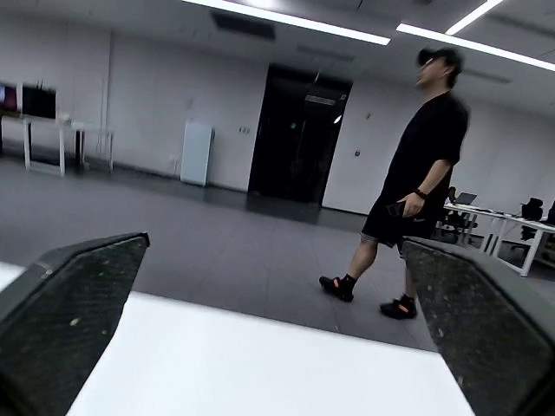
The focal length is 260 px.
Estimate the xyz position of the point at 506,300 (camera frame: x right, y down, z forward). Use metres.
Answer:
(0.048, 0.016, 0.055)

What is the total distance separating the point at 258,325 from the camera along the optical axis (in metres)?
0.378

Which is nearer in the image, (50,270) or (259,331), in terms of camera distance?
(50,270)

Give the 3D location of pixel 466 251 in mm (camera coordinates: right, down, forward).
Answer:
(51, 8, 70)

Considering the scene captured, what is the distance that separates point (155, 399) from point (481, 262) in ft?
0.975

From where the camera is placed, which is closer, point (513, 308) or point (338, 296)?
point (513, 308)

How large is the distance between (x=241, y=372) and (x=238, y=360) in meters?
0.016

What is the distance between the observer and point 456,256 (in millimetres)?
70

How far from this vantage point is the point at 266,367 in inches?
12.28

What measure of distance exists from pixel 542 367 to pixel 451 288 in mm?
27

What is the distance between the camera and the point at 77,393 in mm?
65

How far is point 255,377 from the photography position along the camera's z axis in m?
0.296

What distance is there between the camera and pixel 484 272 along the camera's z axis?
0.062 meters

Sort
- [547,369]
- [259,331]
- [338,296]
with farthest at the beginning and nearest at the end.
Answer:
[338,296]
[259,331]
[547,369]

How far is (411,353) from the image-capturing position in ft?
1.256

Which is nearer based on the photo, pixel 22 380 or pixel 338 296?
pixel 22 380

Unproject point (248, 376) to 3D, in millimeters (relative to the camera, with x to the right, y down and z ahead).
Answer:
(-31, 172, 296)

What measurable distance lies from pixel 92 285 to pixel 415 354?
1.433ft

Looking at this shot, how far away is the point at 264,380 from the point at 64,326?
280 mm

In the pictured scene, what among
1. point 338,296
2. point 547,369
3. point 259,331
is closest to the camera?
point 547,369

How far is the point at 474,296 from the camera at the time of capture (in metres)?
0.063

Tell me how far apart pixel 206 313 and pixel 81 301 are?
33.8 cm

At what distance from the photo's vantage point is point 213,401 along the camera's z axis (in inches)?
10.29
